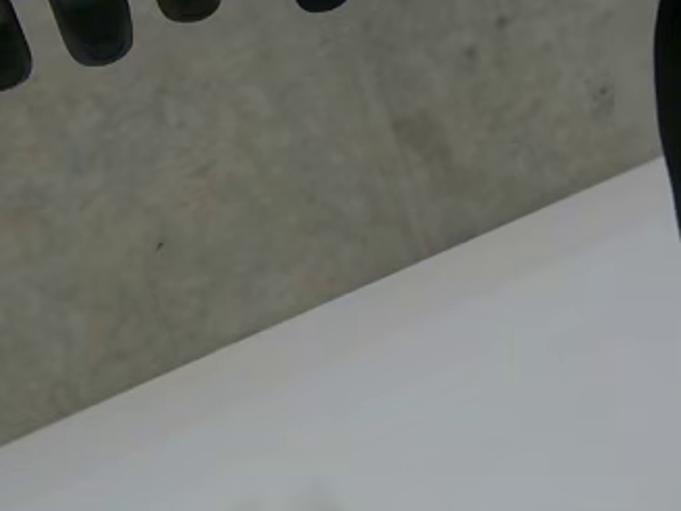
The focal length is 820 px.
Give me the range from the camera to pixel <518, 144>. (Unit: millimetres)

738 mm

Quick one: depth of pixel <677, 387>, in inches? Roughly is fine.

14 in

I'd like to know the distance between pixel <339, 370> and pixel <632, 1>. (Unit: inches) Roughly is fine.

18 in

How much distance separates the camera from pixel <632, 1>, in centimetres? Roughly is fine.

75 cm

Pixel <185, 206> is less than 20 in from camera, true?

no

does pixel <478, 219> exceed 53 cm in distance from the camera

yes

